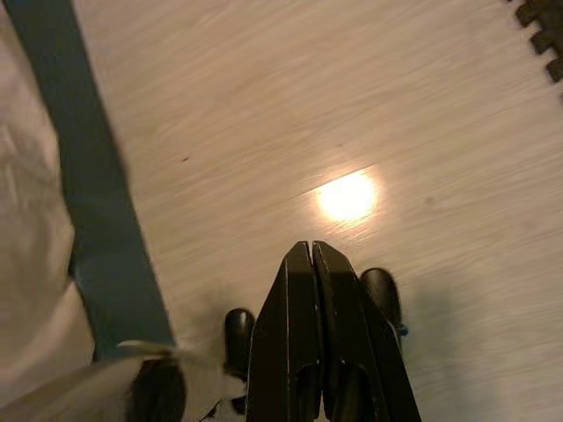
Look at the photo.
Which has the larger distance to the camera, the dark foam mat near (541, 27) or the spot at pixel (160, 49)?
the spot at pixel (160, 49)
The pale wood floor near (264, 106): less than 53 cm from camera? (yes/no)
no
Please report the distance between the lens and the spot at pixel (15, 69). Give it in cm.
58.2 cm
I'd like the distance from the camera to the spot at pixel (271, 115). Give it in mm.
713 mm
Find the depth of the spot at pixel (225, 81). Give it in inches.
29.9 in
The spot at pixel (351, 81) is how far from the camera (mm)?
677 mm
